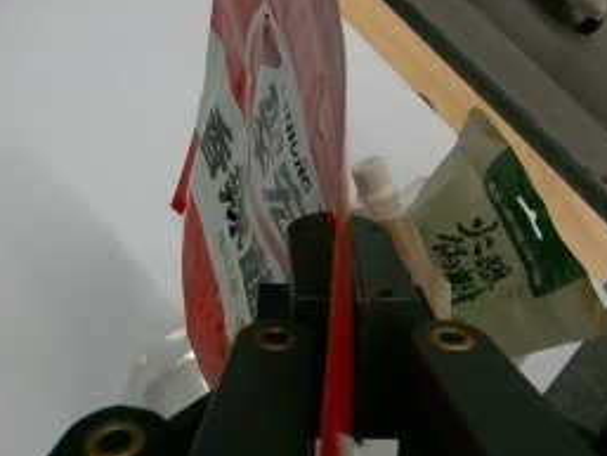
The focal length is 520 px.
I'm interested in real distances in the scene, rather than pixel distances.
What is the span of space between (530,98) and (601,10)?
464 mm

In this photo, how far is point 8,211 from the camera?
34.4cm

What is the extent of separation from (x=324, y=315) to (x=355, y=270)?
1.1 centimetres

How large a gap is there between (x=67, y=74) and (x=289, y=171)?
35.3 centimetres

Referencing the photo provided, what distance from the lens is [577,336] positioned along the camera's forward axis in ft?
0.850

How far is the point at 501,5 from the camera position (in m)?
1.668

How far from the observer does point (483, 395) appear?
6.0 cm

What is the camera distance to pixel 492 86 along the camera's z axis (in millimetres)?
1487

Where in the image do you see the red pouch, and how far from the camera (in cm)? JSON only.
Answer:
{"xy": [260, 161], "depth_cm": 15.2}

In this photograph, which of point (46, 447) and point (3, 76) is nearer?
point (46, 447)

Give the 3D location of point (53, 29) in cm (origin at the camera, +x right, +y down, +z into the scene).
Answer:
(-21.1, -16.7, 42.1)

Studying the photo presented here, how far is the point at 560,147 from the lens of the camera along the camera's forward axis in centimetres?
145.5

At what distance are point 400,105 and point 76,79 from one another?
29.0 centimetres

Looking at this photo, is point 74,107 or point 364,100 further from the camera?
point 364,100

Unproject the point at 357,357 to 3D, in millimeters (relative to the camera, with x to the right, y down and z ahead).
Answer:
(8, 19, 77)

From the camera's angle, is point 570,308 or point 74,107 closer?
point 570,308

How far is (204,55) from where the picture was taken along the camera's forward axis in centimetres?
45.4

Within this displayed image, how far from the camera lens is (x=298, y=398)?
61 millimetres
